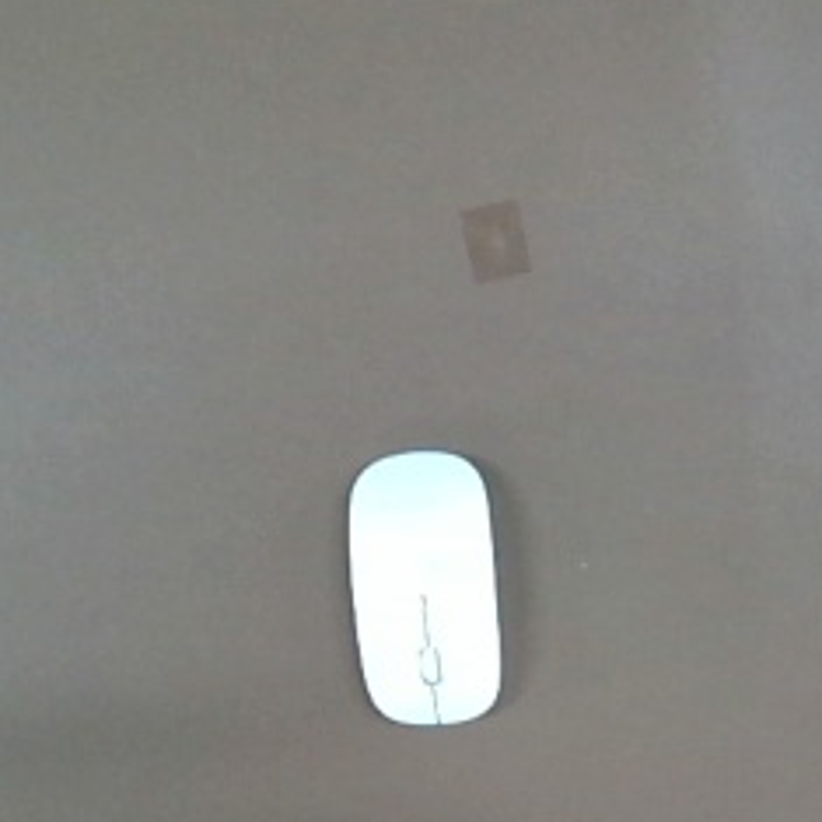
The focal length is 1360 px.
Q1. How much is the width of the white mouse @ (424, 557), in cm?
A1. 5.7cm wide.

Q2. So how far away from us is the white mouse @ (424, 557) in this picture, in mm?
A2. Approximately 553mm.

